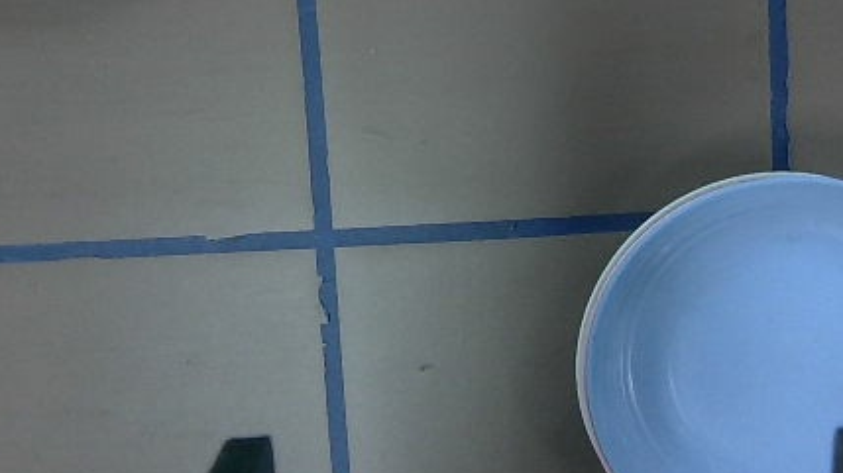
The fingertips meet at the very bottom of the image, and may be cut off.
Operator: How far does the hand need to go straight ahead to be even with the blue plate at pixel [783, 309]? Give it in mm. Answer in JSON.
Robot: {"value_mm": 310}
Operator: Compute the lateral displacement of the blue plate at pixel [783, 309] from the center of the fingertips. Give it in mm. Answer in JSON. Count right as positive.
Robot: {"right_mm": 145}
